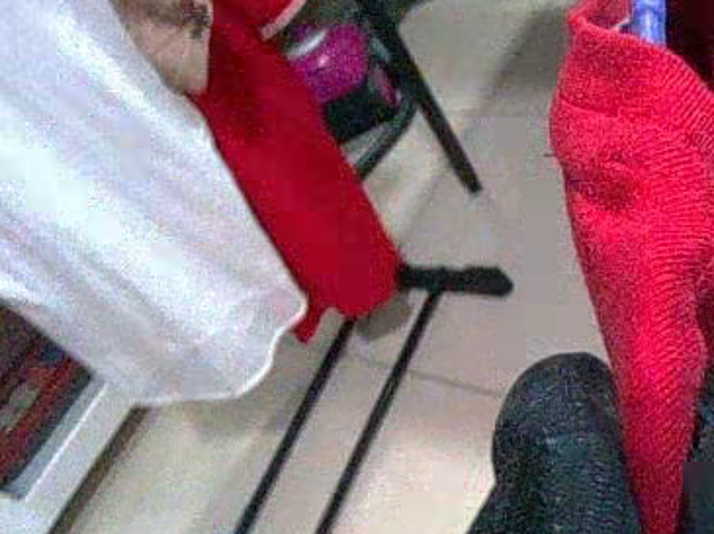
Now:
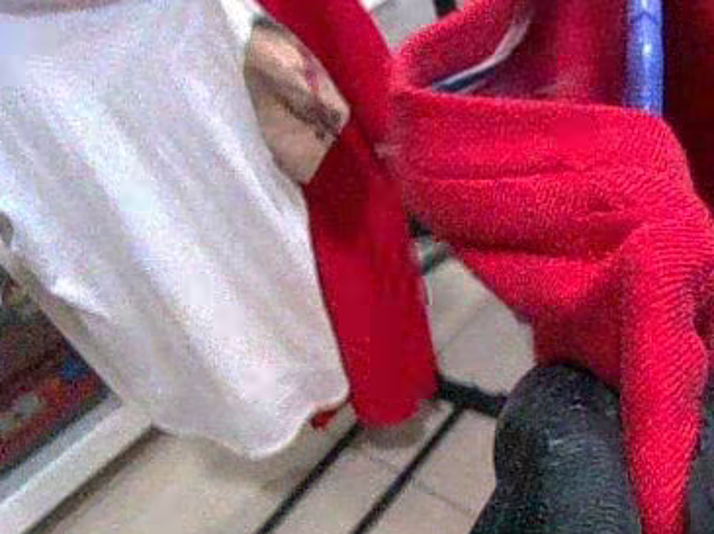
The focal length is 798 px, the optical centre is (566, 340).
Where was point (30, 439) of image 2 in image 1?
[36, 427]
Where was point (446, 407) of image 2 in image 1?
[421, 295]
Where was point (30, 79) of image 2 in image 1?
out of view
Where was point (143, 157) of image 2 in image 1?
[28, 112]
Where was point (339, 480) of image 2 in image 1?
[339, 387]
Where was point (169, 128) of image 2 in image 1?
[42, 74]
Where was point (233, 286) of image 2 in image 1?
[168, 222]
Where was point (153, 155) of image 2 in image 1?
[38, 107]
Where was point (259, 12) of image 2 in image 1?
out of view
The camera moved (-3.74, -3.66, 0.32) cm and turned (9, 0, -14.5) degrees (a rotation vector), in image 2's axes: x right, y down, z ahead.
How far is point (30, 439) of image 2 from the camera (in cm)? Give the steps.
Same point in image 1: (36, 427)
Lens distortion: small
Corrected for the turn = (36, 427) rotated by (-9, 0, 14.5) degrees = (6, 416)
Disparity in x = 6 - 30 = -24 px
Pixels from centre = 6 - 566 = -560 px
Depth = (focal length * move right - pixels from centre * move ahead) / disparity = (798 * (-3.74) - (-560) * 0.32) / (-24) = (-2984.52 - (-179.2)) / (-24) = -2805.32 / (-24) = 116.9 cm
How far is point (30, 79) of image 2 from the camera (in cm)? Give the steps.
Same point in image 1: out of view, so can't triangulate
Depth ≈ 69.7 cm
